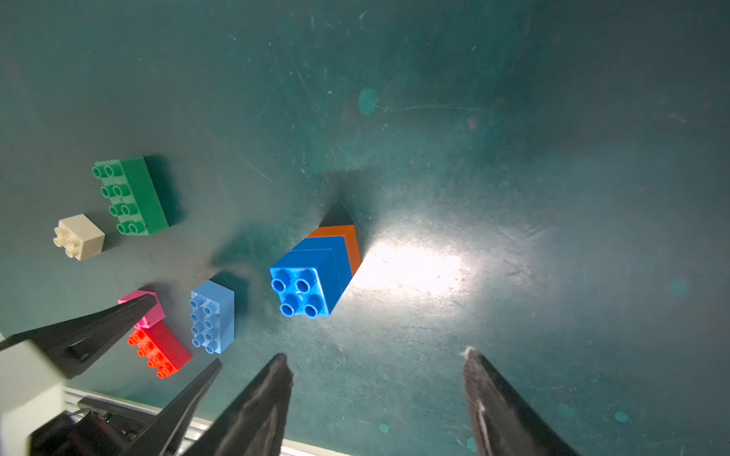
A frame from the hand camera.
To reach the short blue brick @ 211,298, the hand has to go left.
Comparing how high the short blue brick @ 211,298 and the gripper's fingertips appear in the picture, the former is higher.
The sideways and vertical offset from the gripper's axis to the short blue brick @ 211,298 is 155 millimeters left and 82 millimeters down.
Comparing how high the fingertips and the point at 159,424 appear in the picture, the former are higher.
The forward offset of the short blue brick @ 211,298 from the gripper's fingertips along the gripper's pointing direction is 126 millimeters.
